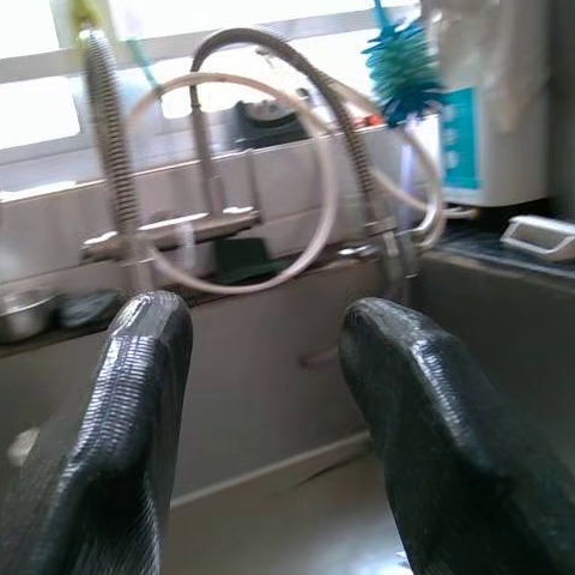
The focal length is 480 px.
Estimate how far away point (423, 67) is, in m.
0.407
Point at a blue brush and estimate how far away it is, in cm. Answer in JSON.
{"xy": [403, 65], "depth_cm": 40.8}
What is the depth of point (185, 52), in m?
0.498
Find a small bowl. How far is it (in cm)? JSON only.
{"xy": [19, 316], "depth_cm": 45.9}
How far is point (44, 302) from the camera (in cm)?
47.3
